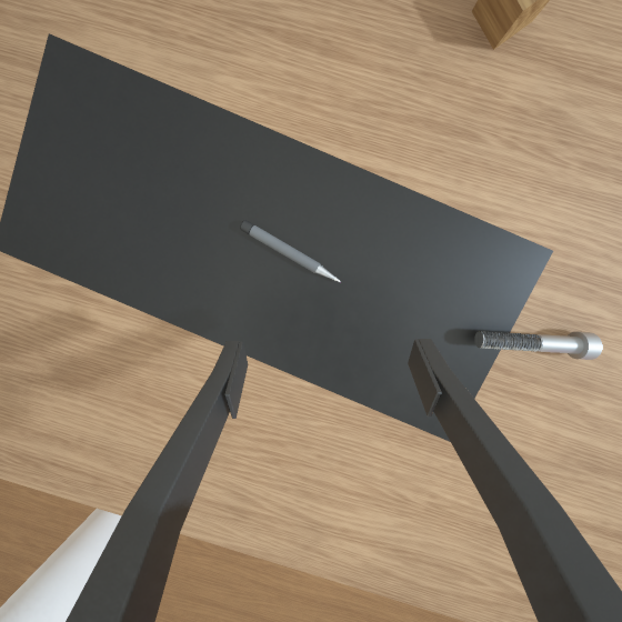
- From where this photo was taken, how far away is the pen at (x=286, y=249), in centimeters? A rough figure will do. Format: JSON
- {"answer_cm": 26}
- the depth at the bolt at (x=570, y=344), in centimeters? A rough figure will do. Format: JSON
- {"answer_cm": 25}
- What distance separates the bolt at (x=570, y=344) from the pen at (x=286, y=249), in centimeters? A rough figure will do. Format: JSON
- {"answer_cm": 26}
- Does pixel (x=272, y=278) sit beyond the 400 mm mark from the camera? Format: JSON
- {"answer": false}
